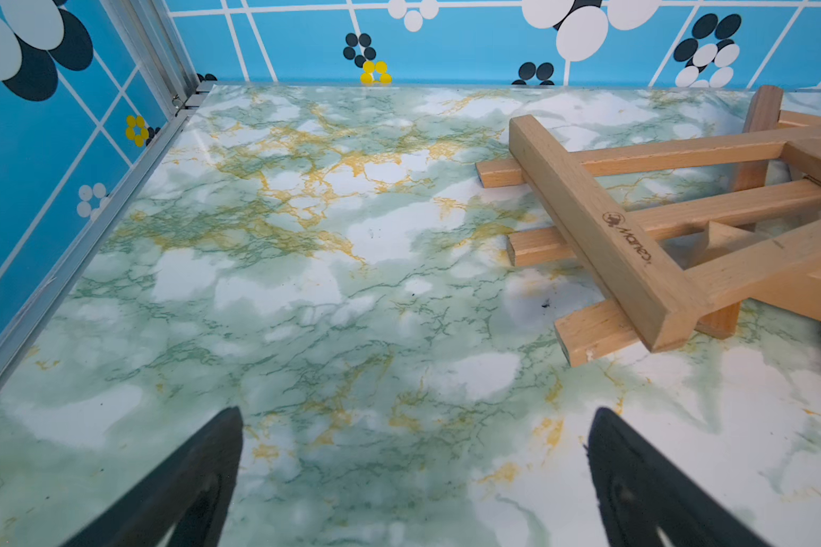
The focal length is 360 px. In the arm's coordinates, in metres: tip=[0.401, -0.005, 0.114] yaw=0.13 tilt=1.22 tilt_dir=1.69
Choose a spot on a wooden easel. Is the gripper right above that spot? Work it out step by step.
Wooden easel: pixel (796, 269)
Going straight down, the gripper lands at: (406, 496)
Error right in the picture ≈ 0.202 m
Error up in the picture ≈ 0.082 m
Picture right, in the arm's axes = (cos(yaw), sin(yaw)) = (cos(0.13), sin(0.13)) = (0.992, 0.130)
Picture up, in the arm's axes = (-sin(yaw), cos(yaw)) = (-0.130, 0.992)
Move = error right × picture right + error up × picture up = 0.202 × (0.992, 0.130) + 0.082 × (-0.130, 0.992) = (0.190, 0.108) m
Goal = tip + move = (0.401, -0.005) + (0.190, 0.108) = (0.591, 0.103) m
Distance to move = √(0.190² + 0.108²) = 0.219 m
Lined up (within 0.02 m)? 0.219 ≥ 0.02, so no
